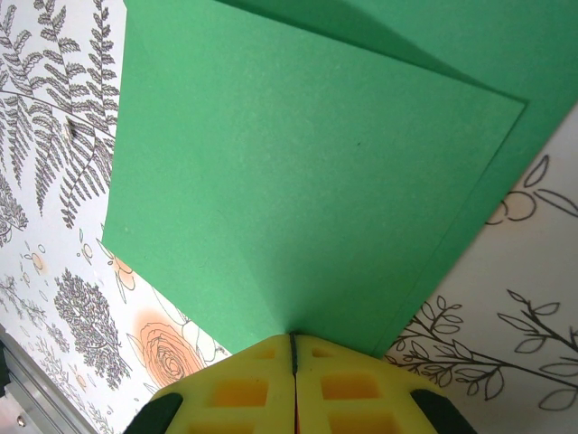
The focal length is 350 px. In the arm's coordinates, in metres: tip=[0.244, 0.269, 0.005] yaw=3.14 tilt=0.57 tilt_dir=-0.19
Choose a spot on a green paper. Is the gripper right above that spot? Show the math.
Green paper: at (298, 167)
Where the gripper would land: (296, 351)
Error right in the picture ≈ 0.003 m
Error up in the picture ≈ 0.050 m
Picture right, in the arm's axes = (cos(yaw), sin(yaw)) = (cos(3.14), sin(3.14)) = (-1.000, 0.002)
Picture up, in the arm's axes = (-sin(yaw), cos(yaw)) = (-0.002, -1.000)
Move = error right × picture right + error up × picture up = 0.003 × (-1.000, 0.002) + 0.050 × (-0.002, -1.000) = (-0.003, -0.050) m
New position = tip + move = (0.244, 0.269) + (-0.003, -0.050) = (0.241, 0.219) m
Length of the move = √((-0.003)² + (-0.050)²) = 0.050 m
Lined up (within 0.02 m)? 0.050 ≥ 0.02, so no
